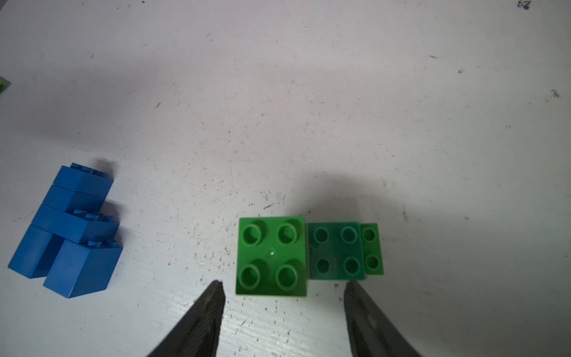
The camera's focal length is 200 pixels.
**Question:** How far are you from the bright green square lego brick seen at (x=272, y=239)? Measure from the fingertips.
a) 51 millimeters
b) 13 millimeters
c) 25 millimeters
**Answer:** c

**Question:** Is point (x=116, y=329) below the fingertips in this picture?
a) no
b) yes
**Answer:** b

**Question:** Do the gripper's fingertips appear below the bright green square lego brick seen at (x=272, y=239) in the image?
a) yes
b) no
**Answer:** a

